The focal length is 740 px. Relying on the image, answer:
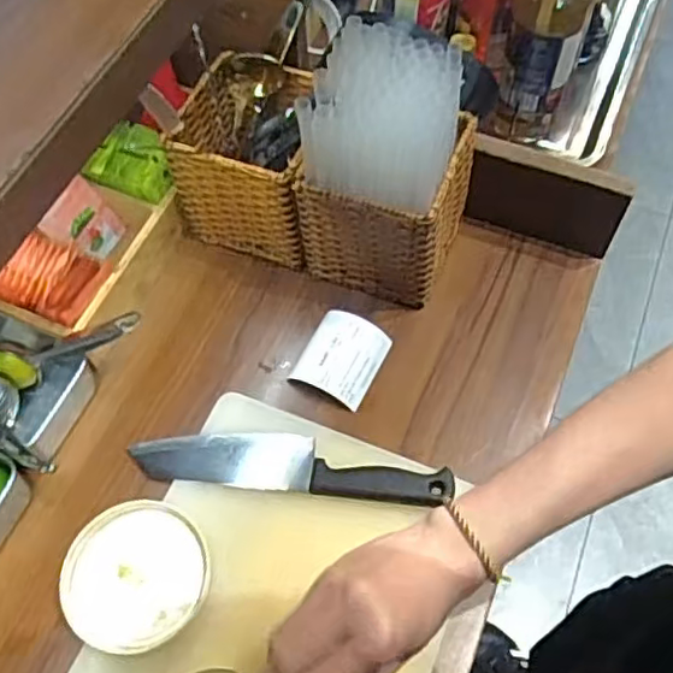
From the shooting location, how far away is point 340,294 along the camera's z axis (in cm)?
73.7

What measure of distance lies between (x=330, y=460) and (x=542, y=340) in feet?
0.771

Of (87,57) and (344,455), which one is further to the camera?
(344,455)

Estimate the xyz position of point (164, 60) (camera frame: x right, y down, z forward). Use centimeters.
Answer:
(-16.3, -26.2, 70.2)

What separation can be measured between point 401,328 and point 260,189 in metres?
0.185

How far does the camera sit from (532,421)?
0.658 m

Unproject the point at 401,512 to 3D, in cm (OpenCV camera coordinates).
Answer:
(5.3, 14.2, 60.5)

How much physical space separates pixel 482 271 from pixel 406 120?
0.691 feet

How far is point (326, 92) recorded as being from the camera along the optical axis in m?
0.566

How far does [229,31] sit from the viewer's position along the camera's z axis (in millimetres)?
684

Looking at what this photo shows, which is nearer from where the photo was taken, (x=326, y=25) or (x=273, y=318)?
(x=273, y=318)

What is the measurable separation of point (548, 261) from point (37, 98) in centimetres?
50.4

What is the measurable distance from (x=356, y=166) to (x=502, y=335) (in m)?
0.226

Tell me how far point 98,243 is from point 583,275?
480mm

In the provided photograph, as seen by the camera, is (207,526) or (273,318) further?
(273,318)

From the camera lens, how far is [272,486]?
0.622 m

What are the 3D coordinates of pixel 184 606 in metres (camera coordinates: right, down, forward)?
(-0.117, 0.207, 0.581)

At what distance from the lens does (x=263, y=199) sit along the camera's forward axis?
2.147ft

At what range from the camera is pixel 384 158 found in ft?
1.927

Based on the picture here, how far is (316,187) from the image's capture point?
608mm

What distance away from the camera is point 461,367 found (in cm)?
69.0

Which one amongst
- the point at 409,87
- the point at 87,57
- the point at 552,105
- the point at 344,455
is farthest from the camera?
the point at 552,105

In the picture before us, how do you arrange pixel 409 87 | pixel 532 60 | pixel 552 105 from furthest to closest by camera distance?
pixel 552 105 → pixel 532 60 → pixel 409 87
